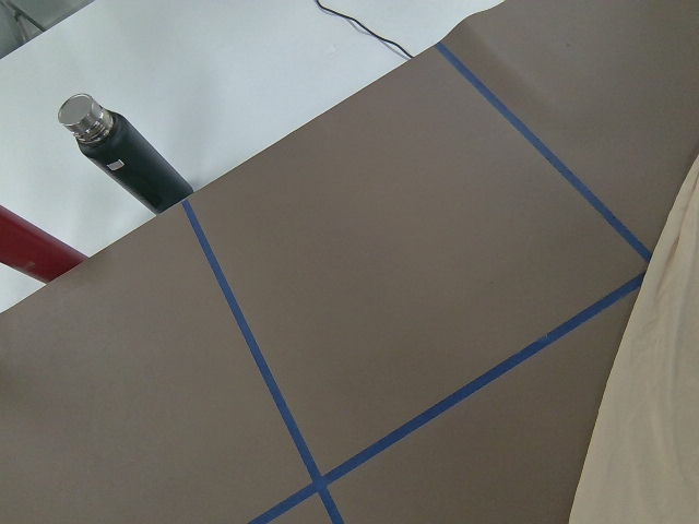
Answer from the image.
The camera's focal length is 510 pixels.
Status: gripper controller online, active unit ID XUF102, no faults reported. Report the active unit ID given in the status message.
XUF102
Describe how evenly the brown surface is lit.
fairly evenly, with soft light
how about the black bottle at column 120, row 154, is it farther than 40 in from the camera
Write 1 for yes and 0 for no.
0
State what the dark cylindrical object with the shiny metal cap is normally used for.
holding drinks
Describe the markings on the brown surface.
straight blue lines that cross
